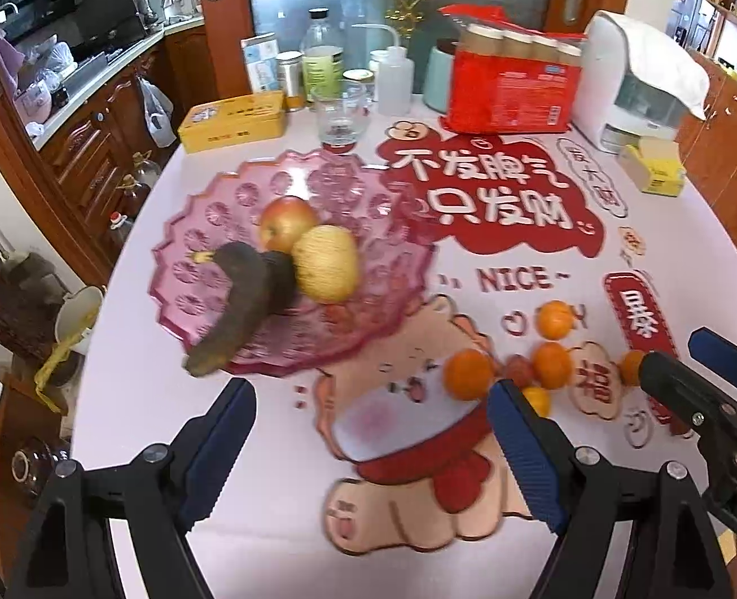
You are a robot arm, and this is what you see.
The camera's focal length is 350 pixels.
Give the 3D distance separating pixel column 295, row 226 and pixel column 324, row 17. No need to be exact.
My estimate is 16 inches.

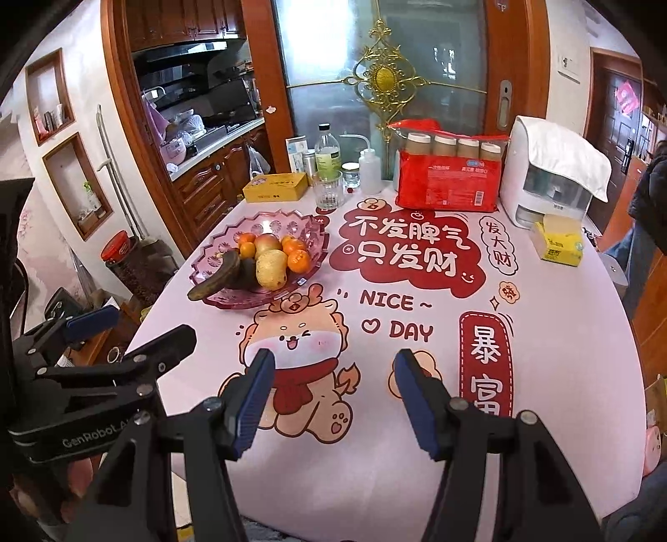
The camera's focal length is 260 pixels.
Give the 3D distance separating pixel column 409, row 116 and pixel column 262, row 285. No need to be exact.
My estimate is 24 inches.

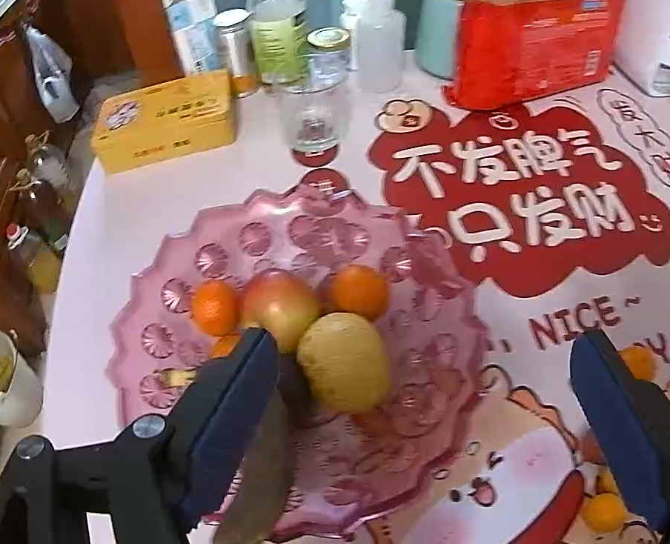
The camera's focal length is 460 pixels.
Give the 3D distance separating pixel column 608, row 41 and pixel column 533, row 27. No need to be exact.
My estimate is 7 inches.

